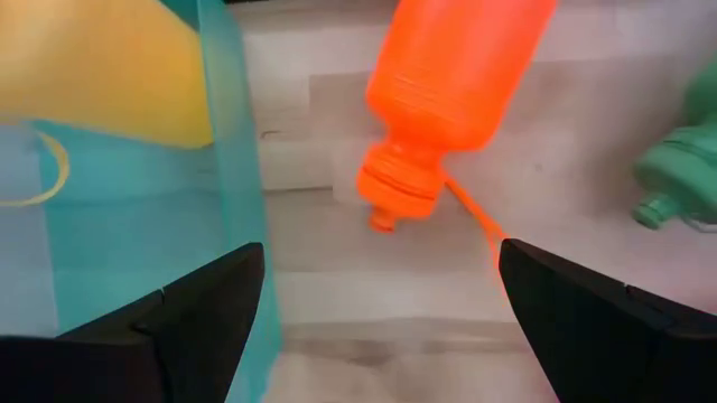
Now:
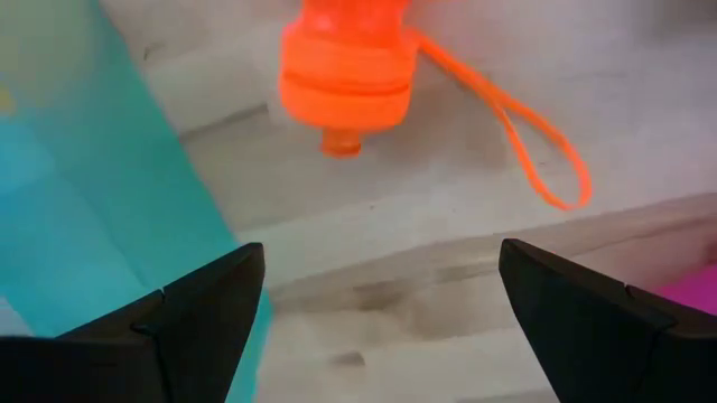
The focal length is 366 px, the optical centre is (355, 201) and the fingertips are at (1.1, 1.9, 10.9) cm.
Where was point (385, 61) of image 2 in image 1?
[427, 178]
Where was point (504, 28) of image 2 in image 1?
[500, 183]
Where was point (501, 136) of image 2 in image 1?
[485, 249]
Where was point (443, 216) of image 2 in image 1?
[434, 297]
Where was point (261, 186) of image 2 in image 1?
[308, 240]
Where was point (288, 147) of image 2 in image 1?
[338, 218]
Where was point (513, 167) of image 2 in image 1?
[488, 272]
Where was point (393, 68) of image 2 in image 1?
[430, 184]
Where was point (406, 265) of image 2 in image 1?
[399, 331]
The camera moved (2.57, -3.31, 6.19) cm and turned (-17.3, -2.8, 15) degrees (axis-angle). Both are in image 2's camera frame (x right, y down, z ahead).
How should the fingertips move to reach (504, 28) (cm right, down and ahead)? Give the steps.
In image 1: (500, 183)
Lens distortion: small
With the camera's turn undone = (500, 183) rotated by (17.3, 2.8, -15) degrees = (508, 22)
Shift in y = 22 − 28 = -6 px, too small to triangulate
Depth by eye ≈ 14.3 cm
Right of the camera = (x − centre x) × depth ÷ focal length = (504 − 355) × 14.3 ÷ 366 = 5.8 cm
Down from the camera = (y − centre y) × depth ÷ focal length = (28 − 201) × 14.3 ÷ 366 = -6.8 cm
Offset = (right, down, depth) − fingertips = (5.8, -6.8, 14.3) − (1.1, 1.9, 10.9) = (4.7, -8.7, 3.4) cm
Between the fingers? no
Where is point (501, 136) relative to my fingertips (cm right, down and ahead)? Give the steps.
In image 1: (485, 249)
Lens distortion: small
With the camera's turn undone = (485, 249) rotated by (17.3, 2.8, -15) degrees = (502, 99)
Shift in y = 99 − 136 = -37 px
Pixels from centre = 99 − 201 = -102 px
Depth = (focal length × move down − pixels from centre × move ahead) ÷ shift = (366 × (-3.31) − (-102) × 6.19) ÷ (-37) = (-1211.46 − (-631.38)) ÷ (-37) = -580.08 ÷ (-37) = 15.7 cm
Right of the camera = (x − centre x) × depth ÷ focal length = (501 − 355) × 15.7 ÷ 366 = 6.3 cm
Down from the camera = (y − centre y) × depth ÷ focal length = (136 − 201) × 15.7 ÷ 366 = -2.8 cm
Offset = (right, down, depth) − fingertips = (6.3, -2.8, 15.7) − (1.1, 1.9, 10.9) = (5.2, -4.7, 4.8) cm
Between the fingers? no
